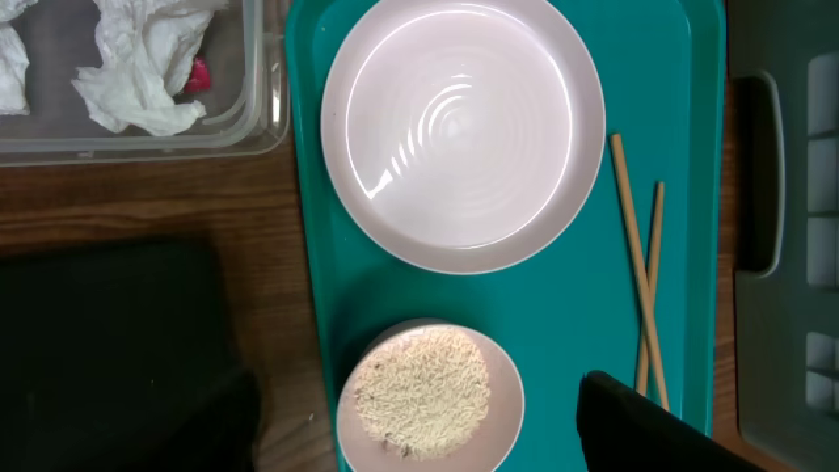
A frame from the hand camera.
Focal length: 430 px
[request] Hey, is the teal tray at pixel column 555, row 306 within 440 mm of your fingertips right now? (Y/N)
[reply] Y
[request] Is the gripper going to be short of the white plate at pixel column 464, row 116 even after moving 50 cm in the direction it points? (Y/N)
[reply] N
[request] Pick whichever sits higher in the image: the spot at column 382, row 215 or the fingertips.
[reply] the spot at column 382, row 215
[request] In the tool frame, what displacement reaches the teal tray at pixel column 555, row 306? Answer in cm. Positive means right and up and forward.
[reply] [10.2, -11.7, 19.7]
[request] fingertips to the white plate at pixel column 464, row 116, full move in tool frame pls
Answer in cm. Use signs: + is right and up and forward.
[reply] [2.9, 2.0, 21.9]
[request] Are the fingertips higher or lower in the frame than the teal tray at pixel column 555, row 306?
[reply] lower
